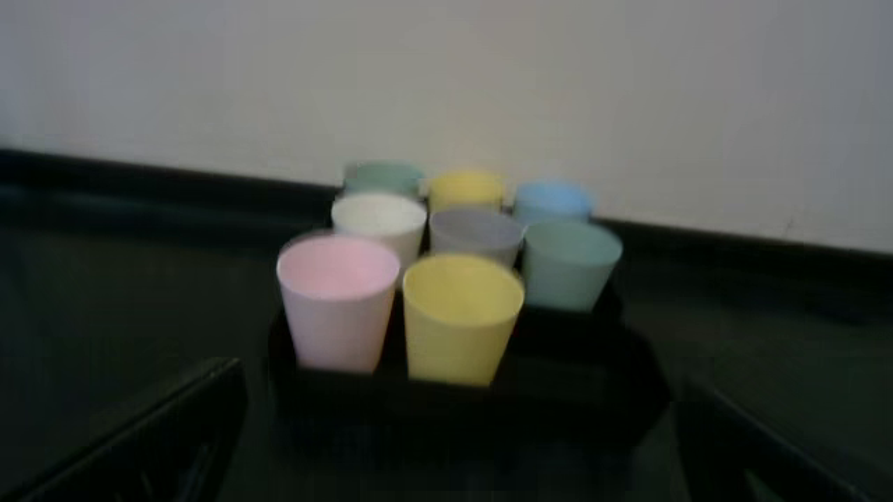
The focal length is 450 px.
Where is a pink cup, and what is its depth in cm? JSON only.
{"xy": [336, 269], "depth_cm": 32.8}
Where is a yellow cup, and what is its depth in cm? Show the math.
Position in the image: (463, 292)
Opposite edges: (452, 383), (467, 255)
Size in the image = √((467 − 452)² + (383 − 255)²) = 129 px
Actual size ≈ 9.1 cm
Depth = focal length × actual size ÷ size in the image = 450 × 9.1 ÷ 129 = 31.7 cm
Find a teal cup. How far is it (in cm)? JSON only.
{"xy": [572, 244], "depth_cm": 41.7}
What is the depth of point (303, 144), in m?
0.522
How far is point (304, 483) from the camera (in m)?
0.254
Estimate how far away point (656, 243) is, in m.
0.532
